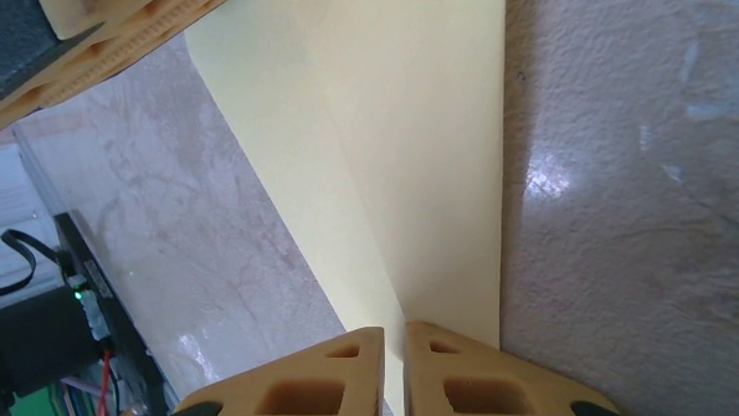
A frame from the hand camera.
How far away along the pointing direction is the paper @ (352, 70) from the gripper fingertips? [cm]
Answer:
1.5 centimetres
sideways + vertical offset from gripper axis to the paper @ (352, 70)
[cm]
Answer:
left by 0.8 centimetres, up by 5.0 centimetres
